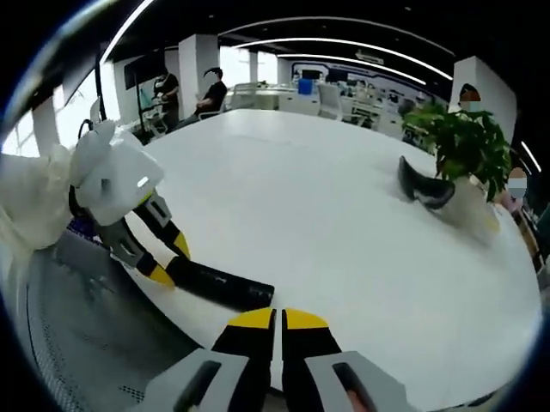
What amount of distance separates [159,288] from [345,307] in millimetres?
252

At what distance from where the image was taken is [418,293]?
199 mm

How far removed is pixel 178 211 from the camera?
1.055 feet

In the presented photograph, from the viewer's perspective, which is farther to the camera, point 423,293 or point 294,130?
point 294,130

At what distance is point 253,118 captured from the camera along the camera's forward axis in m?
0.896

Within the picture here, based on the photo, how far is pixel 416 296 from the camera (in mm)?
196

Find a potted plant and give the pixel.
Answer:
[464, 142]

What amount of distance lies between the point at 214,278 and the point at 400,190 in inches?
18.79

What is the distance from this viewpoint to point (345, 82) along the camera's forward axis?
376.7 cm

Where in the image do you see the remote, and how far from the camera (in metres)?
[219, 287], 0.202 metres

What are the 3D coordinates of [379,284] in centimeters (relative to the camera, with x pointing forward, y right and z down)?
(21.9, 14.6, 9.1)

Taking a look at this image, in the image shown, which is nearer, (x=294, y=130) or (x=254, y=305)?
(x=254, y=305)

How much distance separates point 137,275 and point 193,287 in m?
0.113

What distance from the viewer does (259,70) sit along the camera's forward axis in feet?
13.546

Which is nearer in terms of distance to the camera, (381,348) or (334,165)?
(381,348)

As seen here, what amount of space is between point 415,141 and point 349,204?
2921 millimetres

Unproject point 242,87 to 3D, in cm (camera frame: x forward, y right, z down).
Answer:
(208.7, -49.9, -196.5)

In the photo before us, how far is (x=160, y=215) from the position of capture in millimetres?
183

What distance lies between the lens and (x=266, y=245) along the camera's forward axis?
0.885 feet
